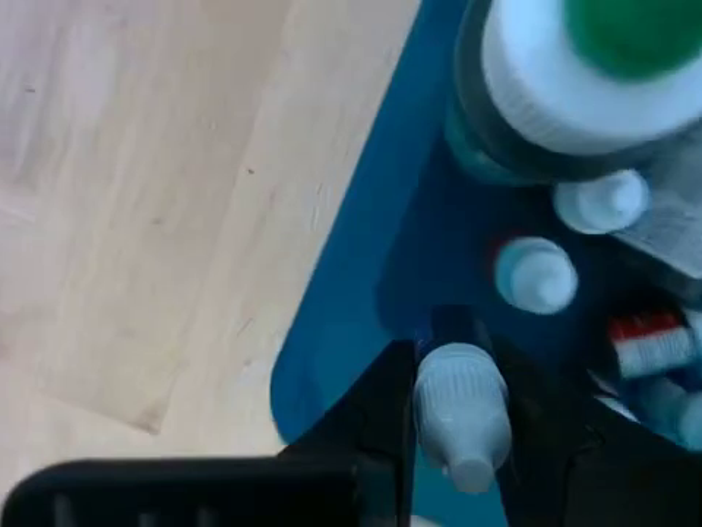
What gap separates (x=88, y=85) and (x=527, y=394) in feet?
0.565

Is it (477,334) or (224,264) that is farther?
(224,264)

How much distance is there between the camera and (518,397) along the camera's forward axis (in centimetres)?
7.4

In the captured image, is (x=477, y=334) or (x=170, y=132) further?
(x=170, y=132)

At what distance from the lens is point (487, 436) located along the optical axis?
6.9 centimetres

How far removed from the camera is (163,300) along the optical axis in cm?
18.1

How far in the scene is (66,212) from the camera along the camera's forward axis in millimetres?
180

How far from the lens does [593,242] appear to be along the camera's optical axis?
0.141m

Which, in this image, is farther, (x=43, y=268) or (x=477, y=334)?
(x=43, y=268)

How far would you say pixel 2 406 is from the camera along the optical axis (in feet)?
0.653

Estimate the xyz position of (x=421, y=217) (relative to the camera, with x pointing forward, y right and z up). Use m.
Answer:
(0.150, 0.023, 0.015)

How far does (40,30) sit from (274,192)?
0.094 meters

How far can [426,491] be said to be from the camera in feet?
0.531

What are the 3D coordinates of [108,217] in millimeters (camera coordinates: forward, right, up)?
(178, -86, 16)

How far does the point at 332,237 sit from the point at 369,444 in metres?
0.102

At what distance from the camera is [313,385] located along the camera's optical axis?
166mm

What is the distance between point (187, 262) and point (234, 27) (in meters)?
0.082

